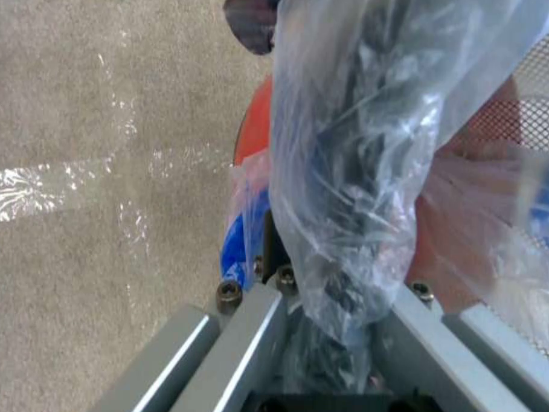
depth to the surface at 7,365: 33.1cm
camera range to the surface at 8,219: 32.7cm
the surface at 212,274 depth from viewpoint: 42.0cm
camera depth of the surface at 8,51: 32.3cm
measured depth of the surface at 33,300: 33.8cm
